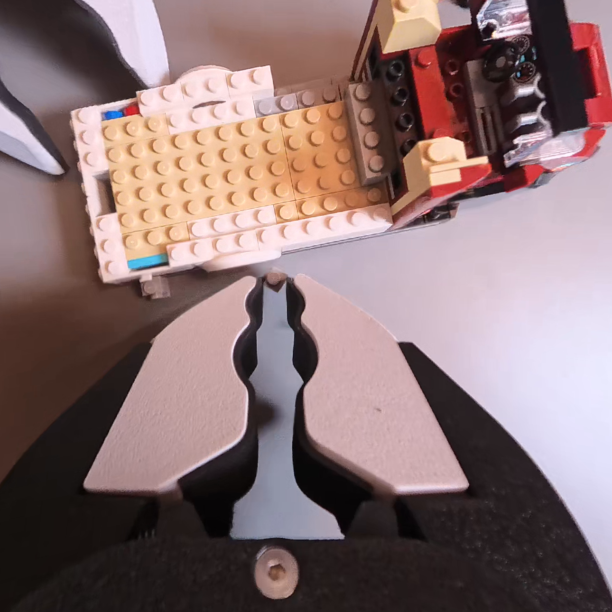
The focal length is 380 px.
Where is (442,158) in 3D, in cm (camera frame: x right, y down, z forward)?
(3.5, -3.9, 10.4)

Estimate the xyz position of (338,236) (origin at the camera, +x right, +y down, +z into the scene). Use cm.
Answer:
(1.1, -2.5, 13.7)

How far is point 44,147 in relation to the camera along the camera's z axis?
134mm

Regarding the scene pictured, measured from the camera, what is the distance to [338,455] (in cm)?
6.9

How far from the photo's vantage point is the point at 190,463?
66 millimetres

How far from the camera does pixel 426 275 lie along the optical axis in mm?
162

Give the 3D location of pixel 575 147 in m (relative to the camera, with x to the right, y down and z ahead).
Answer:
(0.079, -0.047, 0.121)

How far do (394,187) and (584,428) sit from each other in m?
0.127

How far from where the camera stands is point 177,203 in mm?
136

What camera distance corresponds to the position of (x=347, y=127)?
0.455 feet

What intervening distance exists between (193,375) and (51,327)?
105mm

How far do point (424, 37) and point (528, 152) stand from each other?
1.76 inches

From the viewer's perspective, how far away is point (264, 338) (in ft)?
0.517

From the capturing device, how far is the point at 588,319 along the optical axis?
16.6 centimetres

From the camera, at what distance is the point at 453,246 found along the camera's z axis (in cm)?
16.3
